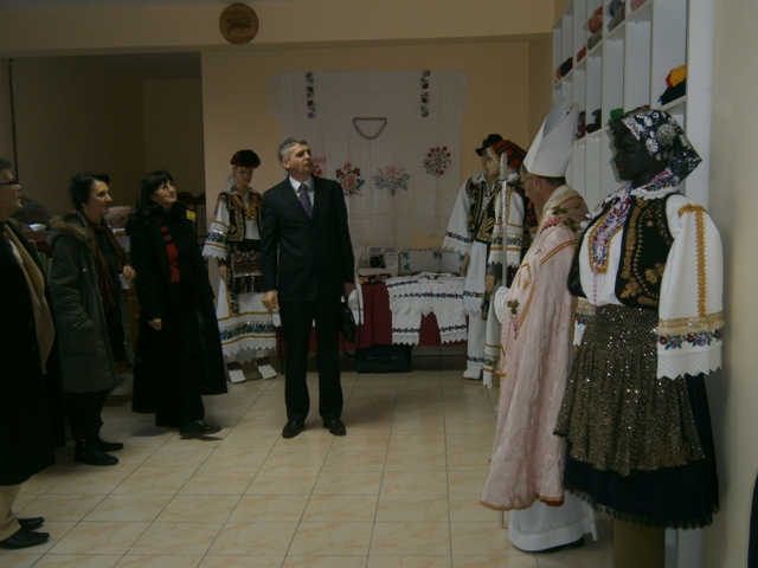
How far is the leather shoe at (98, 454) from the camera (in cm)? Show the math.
Edge pixels: (74, 452), (118, 458)
Real size parallel to the image plane ≈ 24.6 cm
Size in the image = sqrt((118 - 74)^2 + (458 - 452)^2) = 44 px
Focal length ≈ 790 px
Distance = focal length * real size / size in the image = 790 * 24.6 / 44 = 441.7 cm
